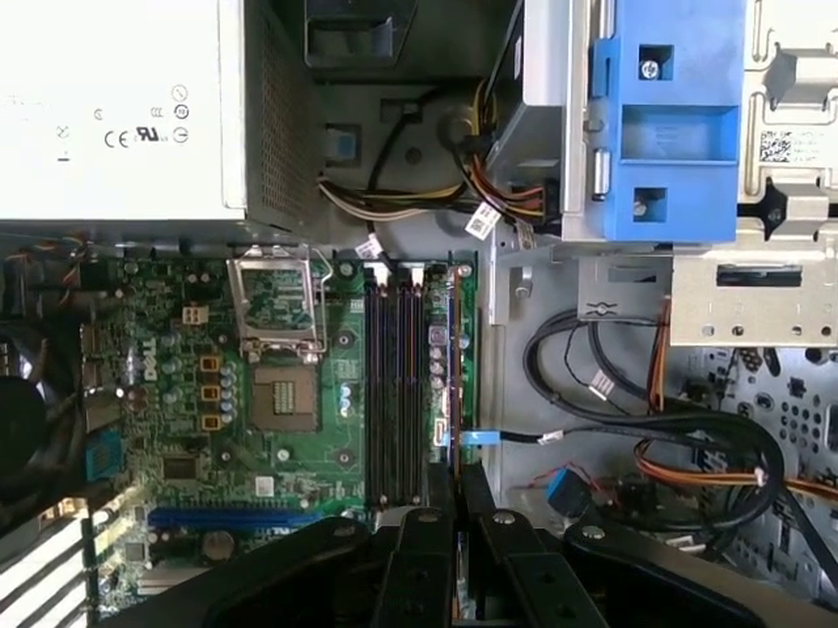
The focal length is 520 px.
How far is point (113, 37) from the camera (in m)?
0.168
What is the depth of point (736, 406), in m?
0.300
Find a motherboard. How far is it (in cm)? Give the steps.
Position in the image: (292, 386)
Edges: (94, 438), (476, 419)
Apparent span = √((476 − 94)² + (438 − 419)²) = 382 px
Real span ≈ 23.5 cm
Depth = focal length × real span ÷ apparent span = 520 × 23.5 ÷ 382 = 32.0 cm
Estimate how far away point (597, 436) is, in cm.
33.9
